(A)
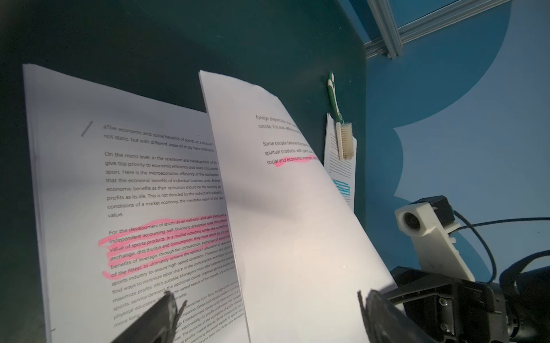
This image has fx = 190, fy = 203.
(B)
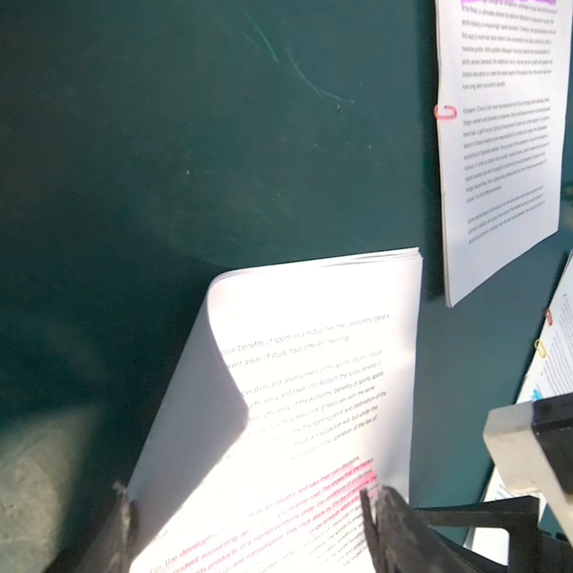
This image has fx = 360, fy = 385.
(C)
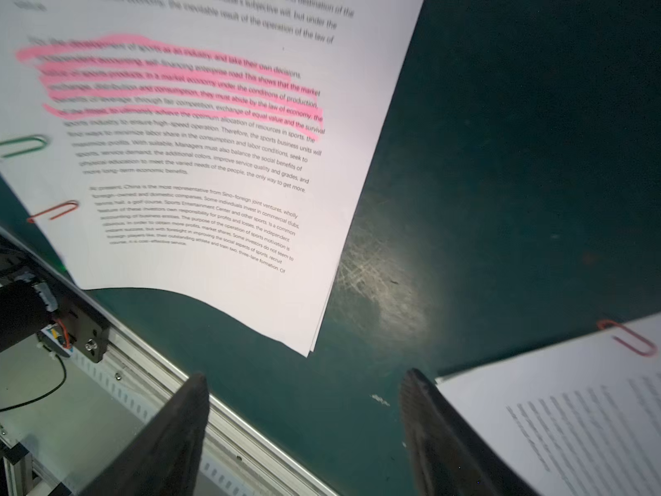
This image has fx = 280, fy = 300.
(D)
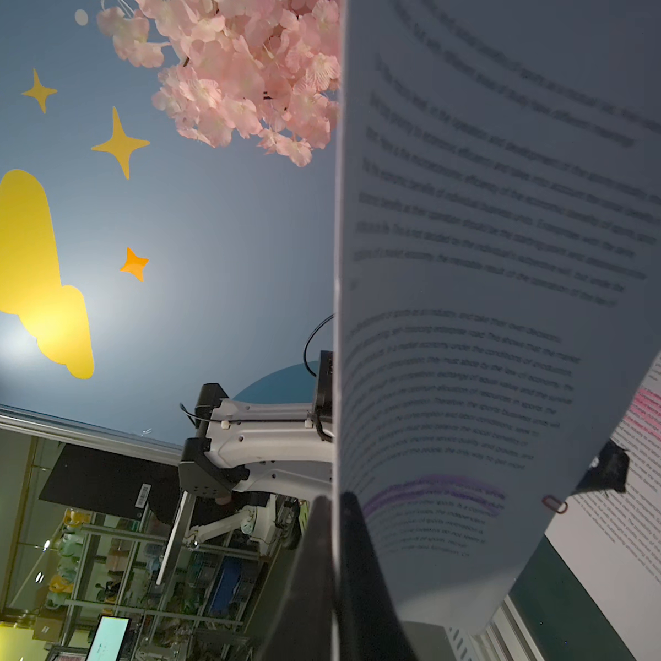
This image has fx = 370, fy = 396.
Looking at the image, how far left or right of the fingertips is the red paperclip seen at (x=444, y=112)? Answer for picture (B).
11.0 cm right
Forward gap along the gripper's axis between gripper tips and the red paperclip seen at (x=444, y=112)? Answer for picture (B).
16.6 cm
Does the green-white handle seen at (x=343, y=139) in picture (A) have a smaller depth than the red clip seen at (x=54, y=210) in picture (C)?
No
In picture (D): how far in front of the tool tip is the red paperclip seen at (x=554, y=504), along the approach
3.3 cm
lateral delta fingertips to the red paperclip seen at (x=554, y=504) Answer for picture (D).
8.5 cm right
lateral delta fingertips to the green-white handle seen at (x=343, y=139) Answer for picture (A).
17.0 cm right
